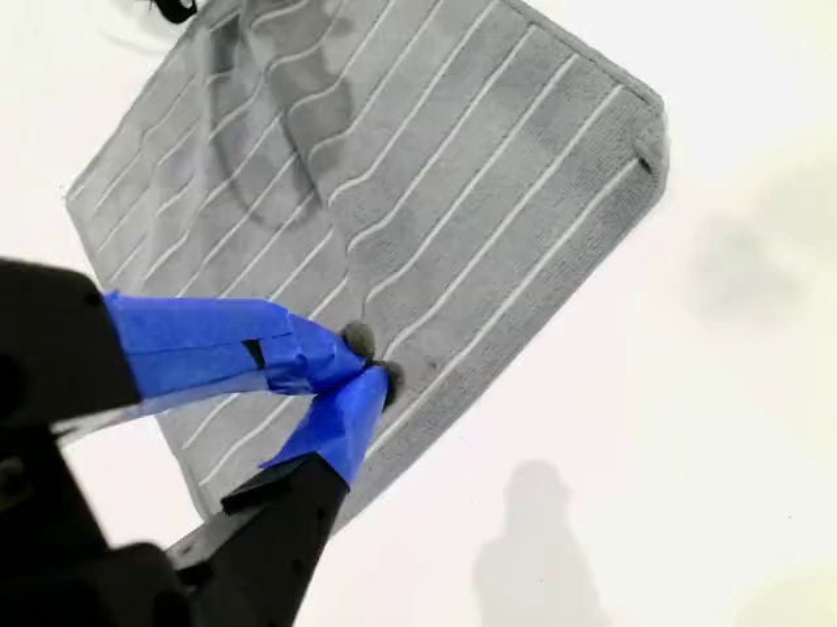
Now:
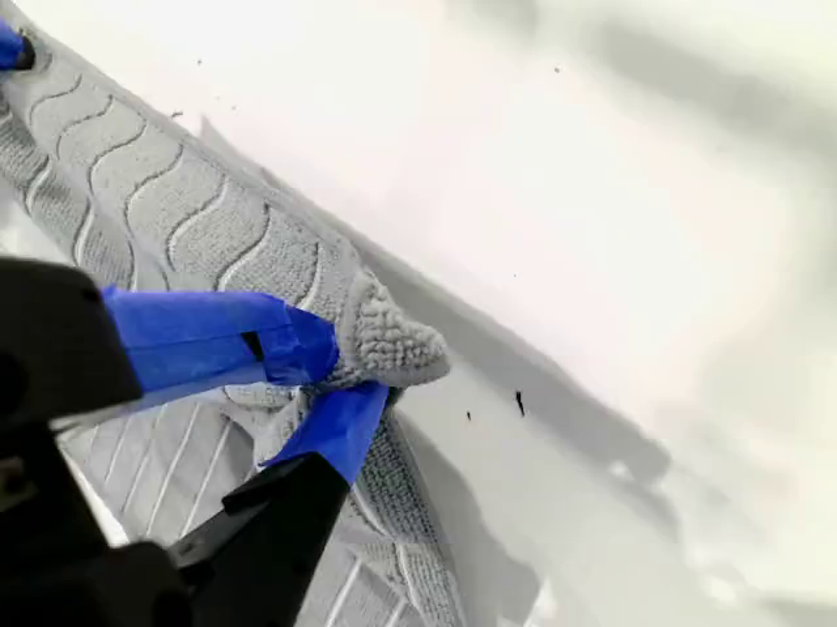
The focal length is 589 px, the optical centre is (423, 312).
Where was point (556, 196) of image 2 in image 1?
[699, 55]
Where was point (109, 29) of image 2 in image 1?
out of view
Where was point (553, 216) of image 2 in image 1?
[689, 72]
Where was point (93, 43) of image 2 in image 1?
out of view
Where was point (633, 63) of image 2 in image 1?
out of view
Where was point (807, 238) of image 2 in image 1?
out of view
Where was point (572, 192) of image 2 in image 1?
[715, 55]
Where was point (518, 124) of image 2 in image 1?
out of view
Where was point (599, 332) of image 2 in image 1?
[693, 187]
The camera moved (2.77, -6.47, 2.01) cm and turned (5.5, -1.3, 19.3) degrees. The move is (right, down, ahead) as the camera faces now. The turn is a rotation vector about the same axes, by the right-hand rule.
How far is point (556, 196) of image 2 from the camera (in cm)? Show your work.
Same point in image 1: (699, 55)
Lens distortion: small
Without the rotation = (699, 55) rotated by (-5.5, 1.3, -19.3) degrees = (615, 42)
Parallax in y = 42 - 196 = -154 px
Pixels from centre = 42 - 312 = -270 px
Depth = (focal length * move down - pixels from centre * move ahead) / parallax = (589 * (-6.47) - (-270) * 2.01) / (-154) = (-3810.83 - (-542.7)) / (-154) = -3268.13 / (-154) = 21.2 cm
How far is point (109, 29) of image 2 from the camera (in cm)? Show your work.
Same point in image 1: out of view, so can't triangulate
Estimated depth ≈ 38.4 cm
